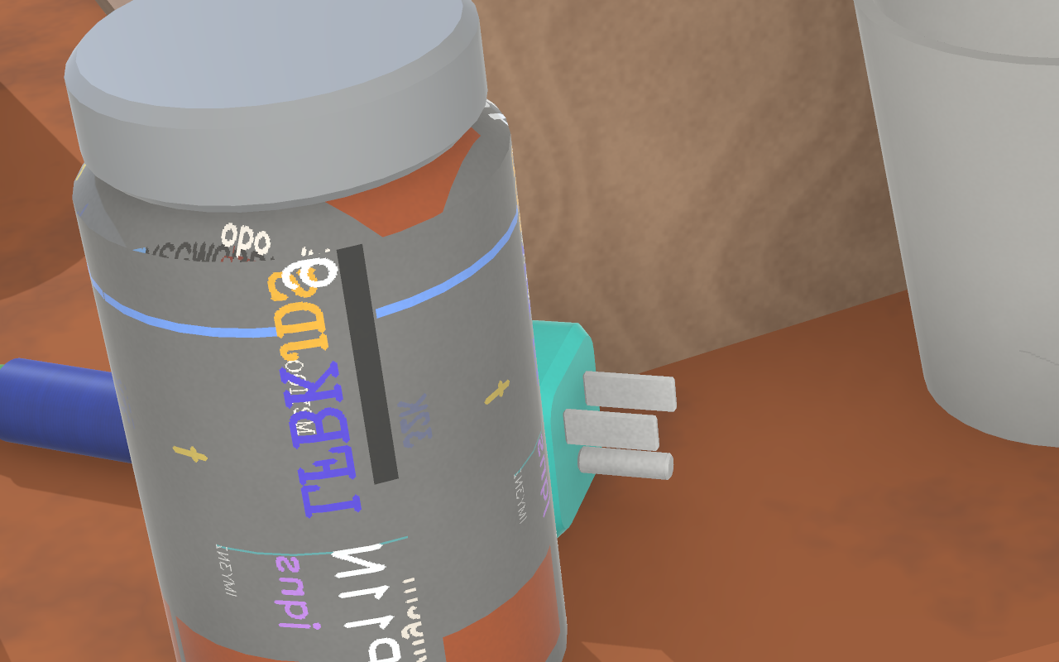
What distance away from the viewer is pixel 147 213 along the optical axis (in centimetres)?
29.8

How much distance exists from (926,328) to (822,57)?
0.057 meters

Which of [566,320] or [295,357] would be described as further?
[566,320]

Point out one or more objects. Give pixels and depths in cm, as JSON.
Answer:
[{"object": "jar", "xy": [319, 328], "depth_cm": 29.7}]

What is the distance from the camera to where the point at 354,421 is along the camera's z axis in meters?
0.304

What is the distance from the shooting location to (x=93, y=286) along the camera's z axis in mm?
315

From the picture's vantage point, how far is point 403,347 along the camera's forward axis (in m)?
0.302

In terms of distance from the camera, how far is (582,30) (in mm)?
402

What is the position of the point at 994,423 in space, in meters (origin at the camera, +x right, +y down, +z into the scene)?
(0.085, 0.017, 0.406)

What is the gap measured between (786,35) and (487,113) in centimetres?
11.8

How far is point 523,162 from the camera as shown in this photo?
16.10 inches

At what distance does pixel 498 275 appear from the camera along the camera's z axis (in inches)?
12.30

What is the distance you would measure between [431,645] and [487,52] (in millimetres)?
119

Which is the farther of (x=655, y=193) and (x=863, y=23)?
(x=655, y=193)

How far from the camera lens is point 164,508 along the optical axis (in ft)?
1.062

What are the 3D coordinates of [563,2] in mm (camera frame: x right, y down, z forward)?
(6, -59, 398)

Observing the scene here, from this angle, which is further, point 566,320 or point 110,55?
point 566,320

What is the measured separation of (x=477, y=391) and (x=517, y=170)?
0.103 meters
